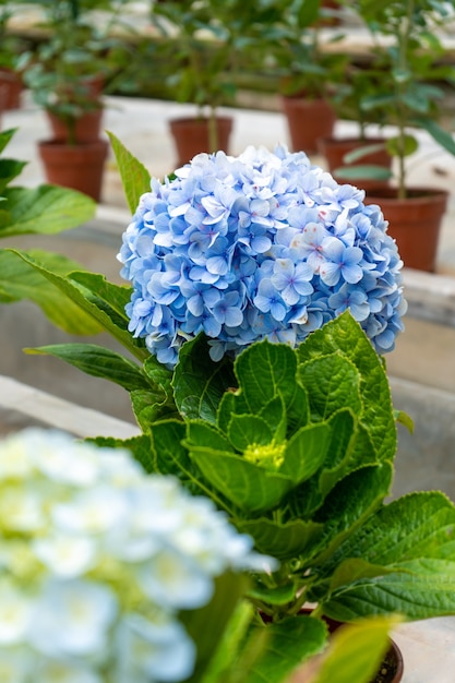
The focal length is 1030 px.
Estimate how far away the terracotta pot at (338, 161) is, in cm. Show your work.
Edges: (322, 155), (391, 155)
True span: about 19.6 cm
Span in the image = 391 - 322 = 69 px
Depth = focal length * true span / span in the image = 1030 * 19.6 / 69 = 292.6 cm
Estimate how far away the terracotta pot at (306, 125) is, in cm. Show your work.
Edges: (308, 98), (309, 155)
True span: about 19.6 cm
Span in the image = sqrt((309 - 308)^2 + (155 - 98)^2) = 57 px
Depth = focal length * true span / span in the image = 1030 * 19.6 / 57 = 354.2 cm
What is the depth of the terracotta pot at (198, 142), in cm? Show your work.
Edges: (169, 129), (232, 129)
True span: about 19.8 cm
Span in the image = 232 - 169 = 63 px
Depth = focal length * true span / span in the image = 1030 * 19.8 / 63 = 323.7 cm
